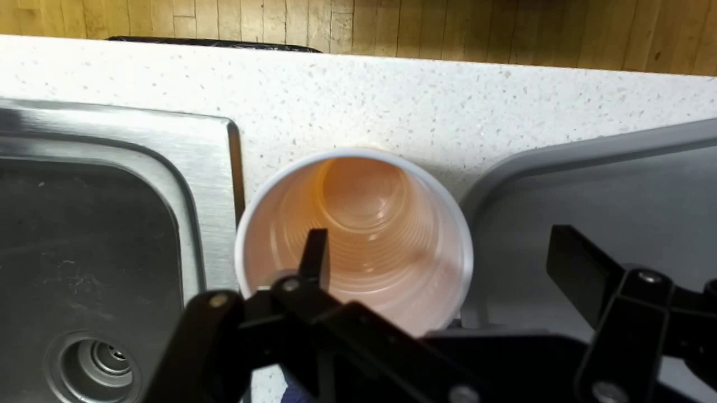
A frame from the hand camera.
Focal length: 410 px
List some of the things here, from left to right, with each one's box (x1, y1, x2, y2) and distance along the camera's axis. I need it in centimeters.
stainless steel sink: [0, 100, 243, 403]; 42.4 cm
black object: [145, 226, 717, 403]; 9.0 cm
gray plastic tray: [461, 119, 717, 402]; 26.5 cm

